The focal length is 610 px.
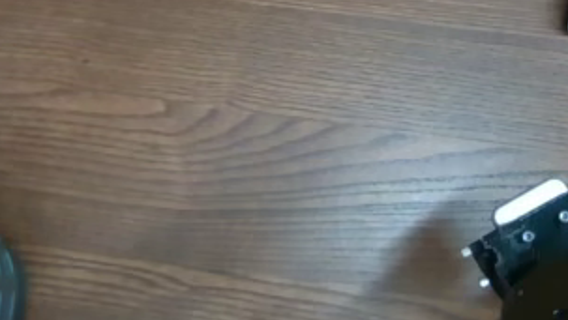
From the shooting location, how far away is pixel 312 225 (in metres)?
0.46

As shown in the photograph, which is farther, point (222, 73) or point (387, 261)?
point (222, 73)

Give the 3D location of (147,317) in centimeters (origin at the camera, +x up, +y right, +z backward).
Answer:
(-11.4, -9.9, -45.4)

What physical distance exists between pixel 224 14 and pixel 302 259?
0.20 meters

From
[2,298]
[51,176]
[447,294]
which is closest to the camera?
[2,298]

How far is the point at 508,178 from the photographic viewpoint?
0.46 meters

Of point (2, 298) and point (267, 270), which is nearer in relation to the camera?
point (2, 298)

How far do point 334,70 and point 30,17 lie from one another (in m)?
0.25

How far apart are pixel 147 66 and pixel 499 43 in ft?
0.92

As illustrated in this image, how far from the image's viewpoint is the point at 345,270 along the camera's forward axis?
451 mm

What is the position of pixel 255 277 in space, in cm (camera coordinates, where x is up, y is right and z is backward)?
(-8.7, -2.0, -45.4)

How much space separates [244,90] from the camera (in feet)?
1.56

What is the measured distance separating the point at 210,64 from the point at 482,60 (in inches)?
8.43

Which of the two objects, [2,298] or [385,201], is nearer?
[2,298]

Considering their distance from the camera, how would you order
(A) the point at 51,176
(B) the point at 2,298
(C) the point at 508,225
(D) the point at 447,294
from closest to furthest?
(C) the point at 508,225
(B) the point at 2,298
(D) the point at 447,294
(A) the point at 51,176

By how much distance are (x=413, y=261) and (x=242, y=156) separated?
150 mm

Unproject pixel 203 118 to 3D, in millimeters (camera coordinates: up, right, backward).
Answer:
(32, -62, -475)

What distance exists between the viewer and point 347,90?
47.2 cm

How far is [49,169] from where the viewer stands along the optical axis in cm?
47.5

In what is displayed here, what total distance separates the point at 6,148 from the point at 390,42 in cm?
31.0

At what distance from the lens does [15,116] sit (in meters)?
0.48

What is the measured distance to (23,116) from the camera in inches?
19.01

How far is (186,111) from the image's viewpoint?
0.48 metres
